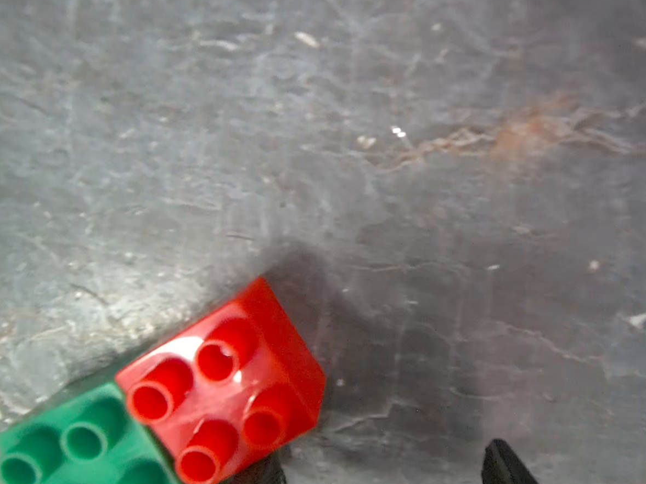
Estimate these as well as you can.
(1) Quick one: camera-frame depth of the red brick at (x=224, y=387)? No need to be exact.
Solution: 8 cm
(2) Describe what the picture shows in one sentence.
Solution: A red and a green toy brick sit side by side at the lower left on a worn dark grey surface, with dark gripper tips just visible at the bottom edge.
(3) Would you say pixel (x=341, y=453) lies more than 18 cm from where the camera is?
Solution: No
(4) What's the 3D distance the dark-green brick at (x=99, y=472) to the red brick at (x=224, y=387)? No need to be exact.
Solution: 4 cm
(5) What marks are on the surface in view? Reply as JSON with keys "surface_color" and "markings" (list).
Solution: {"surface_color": "dark grey", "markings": ["scratches", "pale scuffs", "rusty-orange stain"]}
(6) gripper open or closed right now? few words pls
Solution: Open, tips apart
